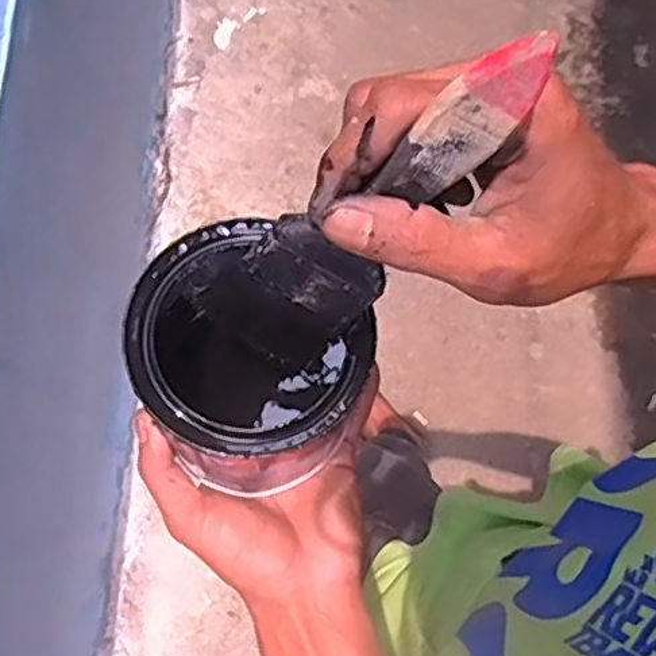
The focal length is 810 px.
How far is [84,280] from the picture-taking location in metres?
1.188

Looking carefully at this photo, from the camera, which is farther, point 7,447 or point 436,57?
point 436,57

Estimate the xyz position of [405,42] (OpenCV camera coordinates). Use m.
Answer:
(0.153, -0.561, 1.574)

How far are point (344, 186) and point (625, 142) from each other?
4.859ft

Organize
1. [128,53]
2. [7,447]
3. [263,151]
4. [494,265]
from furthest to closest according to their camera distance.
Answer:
[263,151] → [128,53] → [7,447] → [494,265]

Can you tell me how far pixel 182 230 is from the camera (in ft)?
4.899

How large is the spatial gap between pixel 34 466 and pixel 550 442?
2.789ft

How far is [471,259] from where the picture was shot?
9.96 inches

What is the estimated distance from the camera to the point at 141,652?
1.356 m

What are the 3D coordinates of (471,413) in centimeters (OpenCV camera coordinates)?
(25.4, 15.1, 142.5)

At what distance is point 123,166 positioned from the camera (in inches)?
53.09

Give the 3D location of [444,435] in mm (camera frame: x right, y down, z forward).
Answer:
(206, 189, 1427)

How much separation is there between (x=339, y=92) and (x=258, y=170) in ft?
0.750

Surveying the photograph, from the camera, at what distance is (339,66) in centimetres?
157.6

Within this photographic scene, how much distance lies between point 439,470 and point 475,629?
3.342 feet

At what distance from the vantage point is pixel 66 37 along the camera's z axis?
1080 millimetres

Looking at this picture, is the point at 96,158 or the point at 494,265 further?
the point at 96,158

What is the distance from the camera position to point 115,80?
1.289 meters

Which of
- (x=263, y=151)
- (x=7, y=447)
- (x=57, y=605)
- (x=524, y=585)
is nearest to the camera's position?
(x=524, y=585)

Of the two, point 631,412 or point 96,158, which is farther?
point 631,412

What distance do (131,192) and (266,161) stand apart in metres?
0.272

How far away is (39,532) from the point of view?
1.104m

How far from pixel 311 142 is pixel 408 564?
1.073 meters
